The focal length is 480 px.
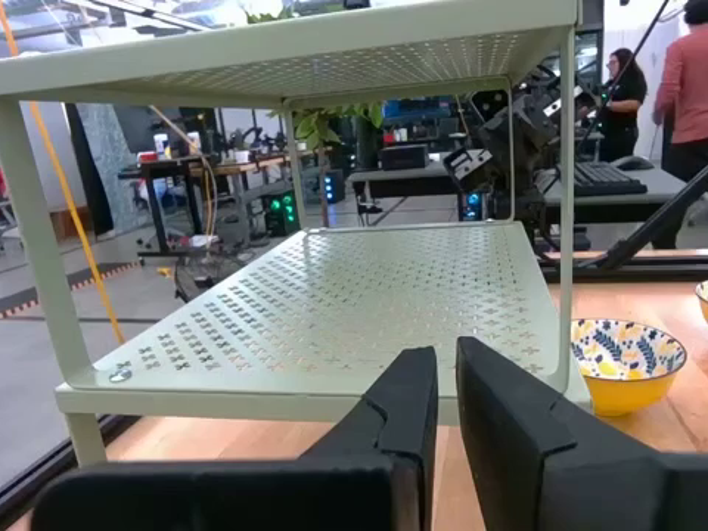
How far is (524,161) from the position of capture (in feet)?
1.810

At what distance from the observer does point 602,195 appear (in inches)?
38.36

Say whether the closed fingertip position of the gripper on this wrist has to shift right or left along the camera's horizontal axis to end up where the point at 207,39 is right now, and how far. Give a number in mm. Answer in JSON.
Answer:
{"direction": "left", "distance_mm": 68}

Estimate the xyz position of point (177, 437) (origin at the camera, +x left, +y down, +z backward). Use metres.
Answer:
(0.159, 0.156, -0.444)

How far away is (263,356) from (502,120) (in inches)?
16.37

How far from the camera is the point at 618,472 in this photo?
39mm

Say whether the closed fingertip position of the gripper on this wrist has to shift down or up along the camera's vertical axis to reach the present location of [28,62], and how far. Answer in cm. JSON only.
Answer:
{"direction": "up", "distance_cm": 9.6}

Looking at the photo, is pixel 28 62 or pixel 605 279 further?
pixel 605 279

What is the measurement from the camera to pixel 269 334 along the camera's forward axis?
0.849 ft

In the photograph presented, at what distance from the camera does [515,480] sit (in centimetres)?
6.5

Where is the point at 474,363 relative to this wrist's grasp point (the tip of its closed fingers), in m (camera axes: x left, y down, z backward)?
(-0.003, -0.002, 0.021)

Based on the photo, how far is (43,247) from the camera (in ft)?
0.733

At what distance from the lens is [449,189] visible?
1.157 meters

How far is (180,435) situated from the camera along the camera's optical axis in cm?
44.6

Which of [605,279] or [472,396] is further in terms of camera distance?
[605,279]

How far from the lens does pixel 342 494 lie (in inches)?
1.38

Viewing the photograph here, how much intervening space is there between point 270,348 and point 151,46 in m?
0.140

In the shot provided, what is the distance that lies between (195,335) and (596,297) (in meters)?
0.573

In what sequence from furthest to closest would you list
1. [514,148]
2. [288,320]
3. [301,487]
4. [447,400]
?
[514,148] > [288,320] > [447,400] > [301,487]

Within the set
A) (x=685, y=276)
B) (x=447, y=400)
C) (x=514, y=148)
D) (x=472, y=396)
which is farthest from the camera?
(x=685, y=276)

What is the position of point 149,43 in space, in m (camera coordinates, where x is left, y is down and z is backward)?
(0.071, -0.078, -0.173)

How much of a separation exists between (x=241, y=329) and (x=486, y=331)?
133 millimetres

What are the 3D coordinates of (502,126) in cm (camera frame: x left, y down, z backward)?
(-16.7, -15.7, -52.5)

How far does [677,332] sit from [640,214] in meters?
0.532

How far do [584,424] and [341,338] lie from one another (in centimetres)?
18.6

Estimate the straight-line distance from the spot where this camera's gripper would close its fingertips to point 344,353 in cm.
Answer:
12.2

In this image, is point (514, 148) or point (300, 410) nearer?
point (300, 410)
